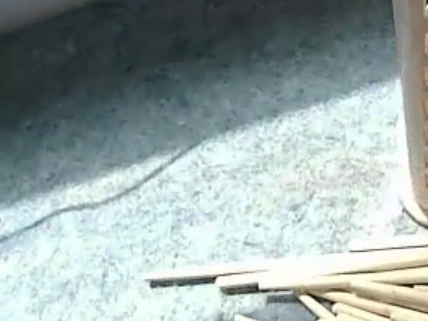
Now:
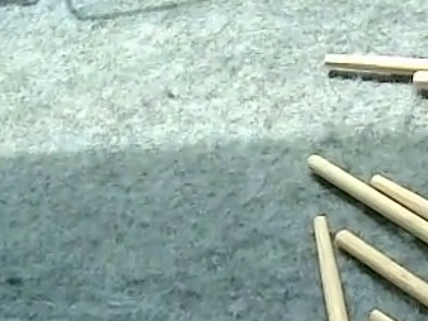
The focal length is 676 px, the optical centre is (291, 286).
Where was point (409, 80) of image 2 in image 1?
[213, 281]
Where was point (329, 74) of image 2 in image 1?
[150, 285]
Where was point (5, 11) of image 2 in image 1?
out of view
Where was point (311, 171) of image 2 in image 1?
out of view
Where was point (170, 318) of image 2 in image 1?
out of view
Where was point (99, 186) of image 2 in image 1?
out of view
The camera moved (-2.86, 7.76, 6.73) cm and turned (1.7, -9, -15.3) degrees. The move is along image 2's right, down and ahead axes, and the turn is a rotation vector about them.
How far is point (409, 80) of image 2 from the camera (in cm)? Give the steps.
Match in image 1: (213, 281)
Lens distortion: small
With the camera's turn undone = (213, 281) rotated by (-1.7, 9, 15.3) degrees = (320, 295)
Parallax in y = 295 - 80 = 215 px
Pixels from centre = 295 - 286 = 9 px
Depth = (focal length · move down - pixels from centre · move ahead) / parallax = (676 · 7.76 - 9 · 6.73) / 215 = (5245.76 - 60.57) / 215 = 5185.19 / 215 = 24.1 cm
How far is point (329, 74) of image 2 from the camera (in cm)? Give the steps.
Match in image 1: (150, 285)
Lens distortion: small
With the camera's turn undone = (150, 285) rotated by (-1.7, 9, 15.3) degrees = (259, 282)
Parallax in y = 282 - 74 = 208 px
Pixels from centre = 282 - 286 = -4 px
Depth = (focal length · move down - pixels from centre · move ahead) / parallax = (676 · 7.76 - (-4) · 6.73) / 208 = (5245.76 - (-26.92)) / 208 = 5272.68 / 208 = 25.3 cm
